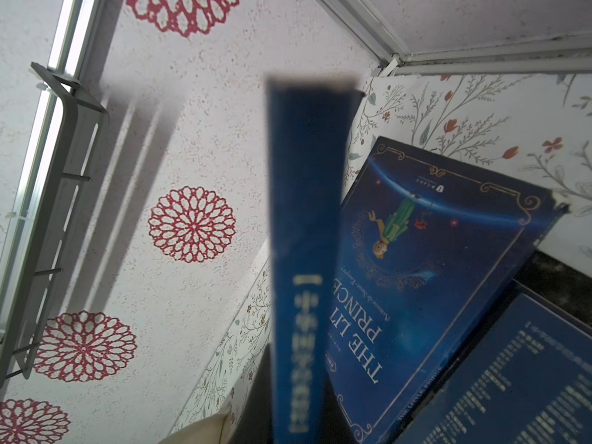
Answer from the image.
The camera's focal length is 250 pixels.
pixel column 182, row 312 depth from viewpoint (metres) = 0.613
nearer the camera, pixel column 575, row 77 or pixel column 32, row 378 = pixel column 575, row 77
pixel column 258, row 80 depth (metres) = 0.443
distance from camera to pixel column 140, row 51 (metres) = 0.372
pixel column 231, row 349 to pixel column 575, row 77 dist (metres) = 0.637
